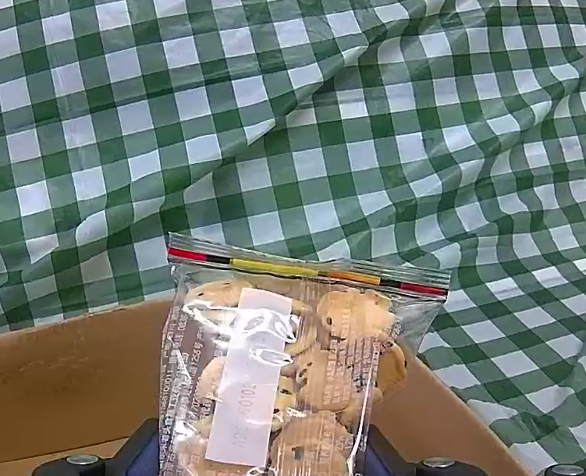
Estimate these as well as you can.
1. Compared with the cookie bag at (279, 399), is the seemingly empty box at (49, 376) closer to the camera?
No
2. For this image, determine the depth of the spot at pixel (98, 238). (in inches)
21.9 in
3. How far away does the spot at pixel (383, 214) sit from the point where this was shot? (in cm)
62.6 cm
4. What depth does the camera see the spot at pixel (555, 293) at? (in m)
0.577 m
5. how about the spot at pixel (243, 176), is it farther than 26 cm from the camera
Yes
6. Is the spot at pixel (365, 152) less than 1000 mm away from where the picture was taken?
Yes
